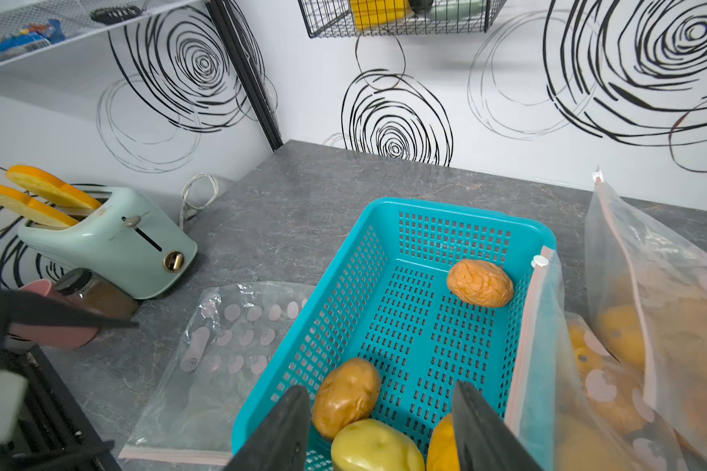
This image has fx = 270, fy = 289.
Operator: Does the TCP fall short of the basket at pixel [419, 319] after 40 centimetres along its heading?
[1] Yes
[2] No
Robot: [2]
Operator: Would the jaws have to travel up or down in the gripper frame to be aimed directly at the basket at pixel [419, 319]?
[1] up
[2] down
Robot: [2]
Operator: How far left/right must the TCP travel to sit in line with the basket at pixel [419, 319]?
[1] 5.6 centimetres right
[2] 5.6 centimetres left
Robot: [1]
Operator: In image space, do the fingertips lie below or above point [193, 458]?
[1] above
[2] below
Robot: [1]
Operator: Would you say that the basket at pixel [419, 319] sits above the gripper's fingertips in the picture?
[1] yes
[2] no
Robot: [1]
